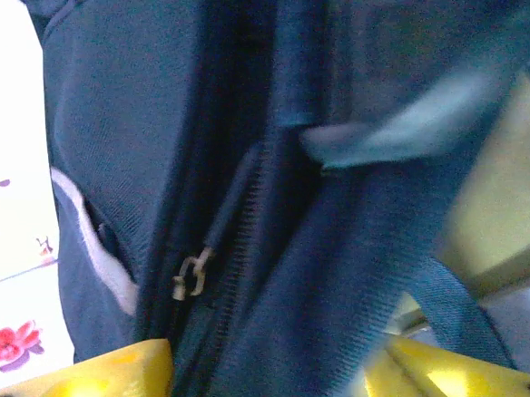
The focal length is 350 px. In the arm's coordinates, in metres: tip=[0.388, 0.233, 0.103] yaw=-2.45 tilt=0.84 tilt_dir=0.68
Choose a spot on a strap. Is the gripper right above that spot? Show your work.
Strap: pixel (463, 329)
Spot straight below the gripper: (420, 242)
Offset right in the picture ~ 0.026 m
Offset up in the picture ~ -0.022 m
Picture right, in the arm's axes = (cos(yaw), sin(yaw)) = (cos(-2.45), sin(-2.45)) = (-0.770, -0.638)
Picture up, in the arm's axes = (-sin(yaw), cos(yaw)) = (0.638, -0.770)
Move = offset right * picture right + offset up * picture up = 0.026 * (-0.770, -0.638) + (-0.022) * (0.638, -0.770) = (-0.034, 0.000) m
New position = tip + move = (0.388, 0.233) + (-0.034, 0.000) = (0.354, 0.233) m
Length of the move = sqrt((-0.034)**2 + 0.000**2) = 0.034 m
Lined up (within 0.02 m)? 0.034 >= 0.02, so no
